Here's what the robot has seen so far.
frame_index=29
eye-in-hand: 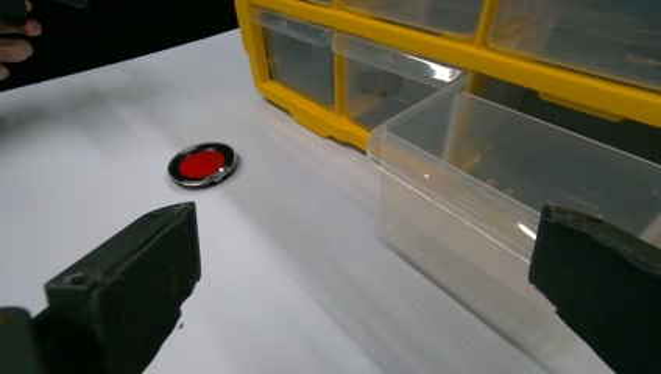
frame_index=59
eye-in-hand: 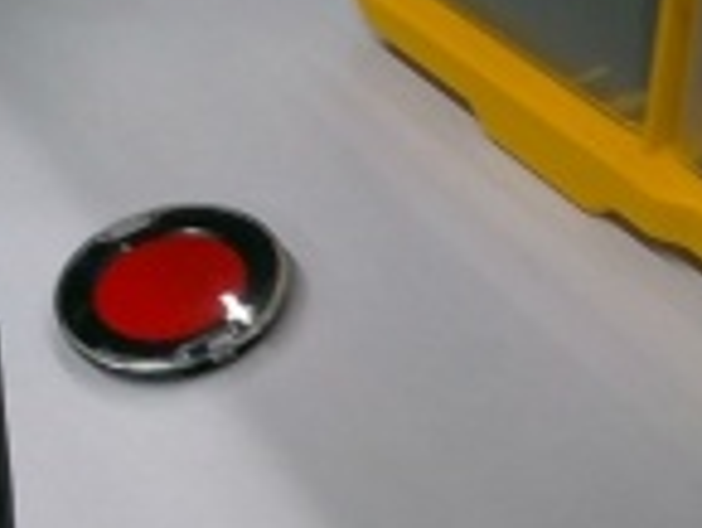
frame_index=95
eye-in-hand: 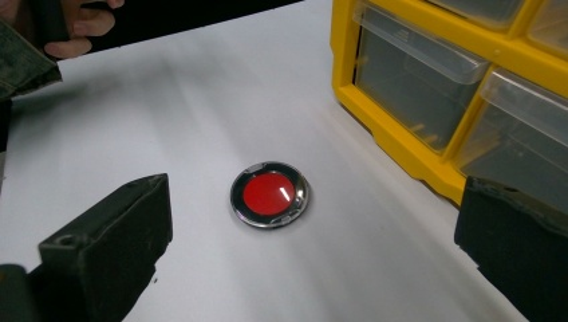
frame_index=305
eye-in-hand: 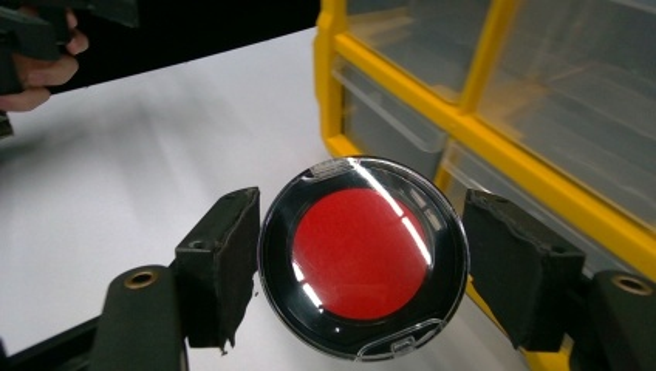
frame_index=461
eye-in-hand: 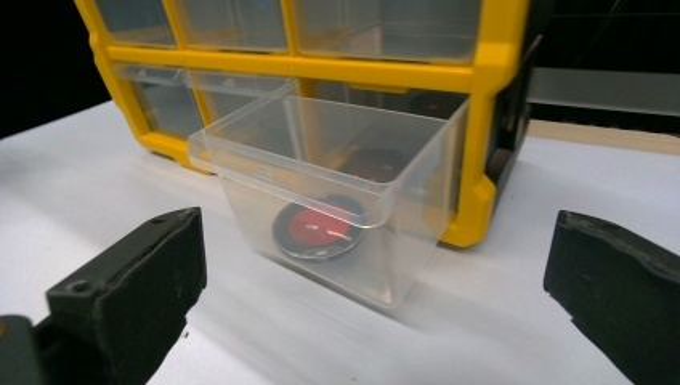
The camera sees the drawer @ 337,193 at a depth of 13.6 cm.
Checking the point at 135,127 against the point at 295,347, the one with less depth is the point at 295,347.
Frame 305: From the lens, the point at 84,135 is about 36.7 cm away.
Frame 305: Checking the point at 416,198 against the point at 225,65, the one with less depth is the point at 416,198.
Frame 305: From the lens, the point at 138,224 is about 28.3 cm away.
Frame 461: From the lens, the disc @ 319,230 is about 17.7 cm away.
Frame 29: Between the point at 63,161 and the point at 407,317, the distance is 35.7 cm.
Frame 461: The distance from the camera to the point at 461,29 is 17.2 cm.
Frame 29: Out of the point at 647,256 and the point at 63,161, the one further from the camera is the point at 63,161.
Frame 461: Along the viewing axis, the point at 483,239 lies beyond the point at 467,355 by 6.5 cm.
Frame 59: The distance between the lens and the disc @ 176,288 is 28.6 cm.
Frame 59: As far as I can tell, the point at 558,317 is 27.5 cm from the camera.
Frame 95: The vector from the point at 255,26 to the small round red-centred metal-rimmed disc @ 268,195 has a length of 32.8 cm.
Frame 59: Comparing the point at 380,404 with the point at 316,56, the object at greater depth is the point at 316,56.
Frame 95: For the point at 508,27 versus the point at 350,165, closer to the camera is the point at 508,27.
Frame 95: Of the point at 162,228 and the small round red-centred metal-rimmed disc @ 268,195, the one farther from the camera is the small round red-centred metal-rimmed disc @ 268,195.
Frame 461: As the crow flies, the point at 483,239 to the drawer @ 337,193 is 14.8 cm.
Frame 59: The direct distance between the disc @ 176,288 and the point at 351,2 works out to 16.6 cm.
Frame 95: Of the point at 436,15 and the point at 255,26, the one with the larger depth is the point at 255,26.
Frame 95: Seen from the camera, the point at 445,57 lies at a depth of 17.8 cm.
